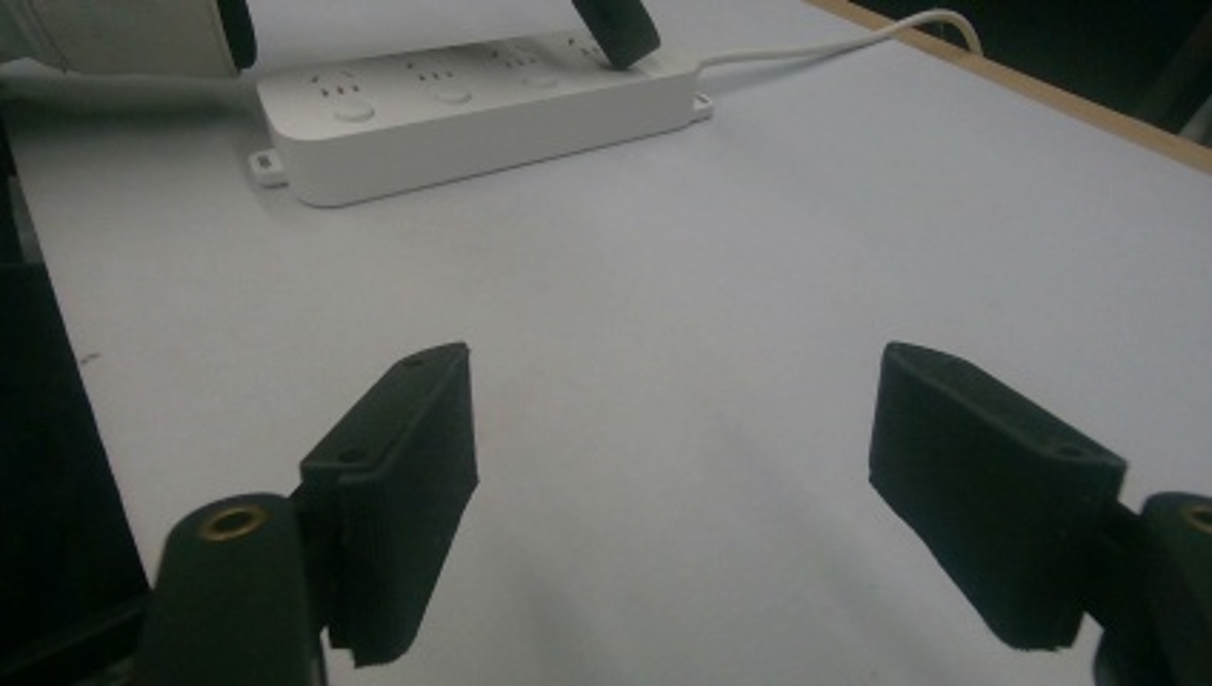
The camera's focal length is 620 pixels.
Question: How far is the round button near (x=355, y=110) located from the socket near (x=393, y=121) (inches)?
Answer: about 0.7 inches

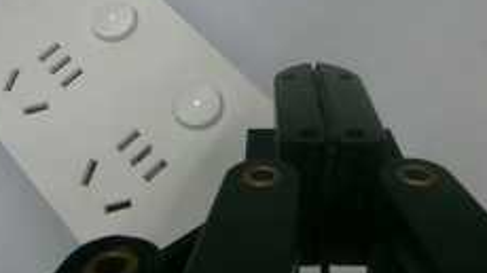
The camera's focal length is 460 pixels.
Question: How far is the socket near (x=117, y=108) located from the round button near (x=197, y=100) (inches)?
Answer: about 1.0 inches

